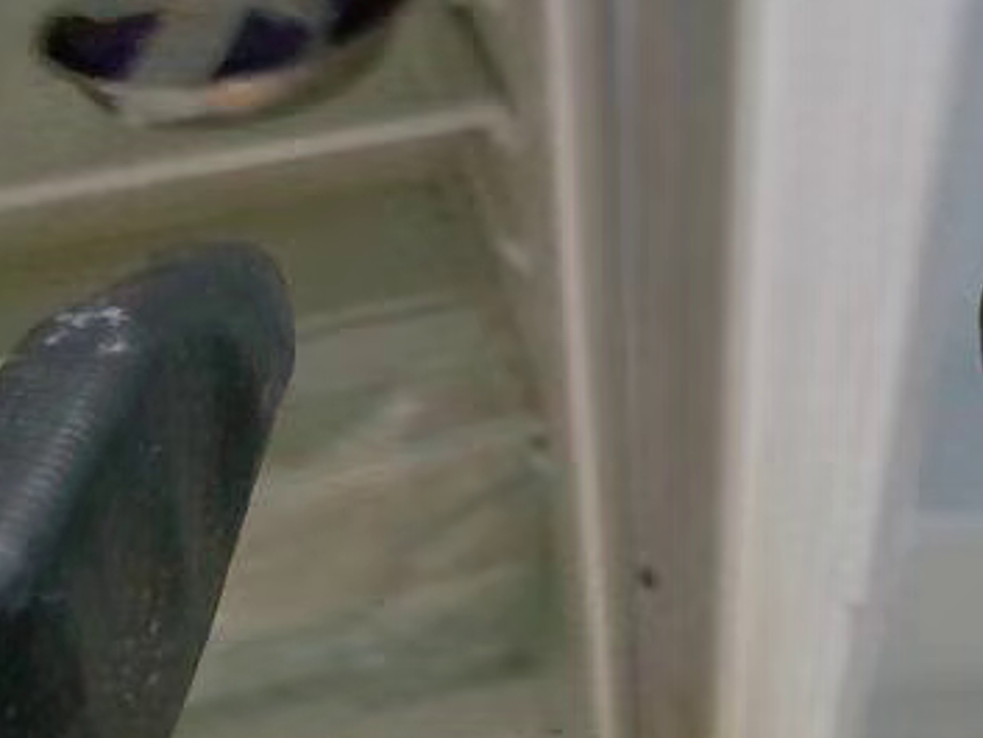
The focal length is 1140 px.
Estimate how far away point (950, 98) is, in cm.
22.8
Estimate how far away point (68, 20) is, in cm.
47.7
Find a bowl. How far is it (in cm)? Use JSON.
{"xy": [218, 23], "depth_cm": 46.9}
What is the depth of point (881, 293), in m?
0.271
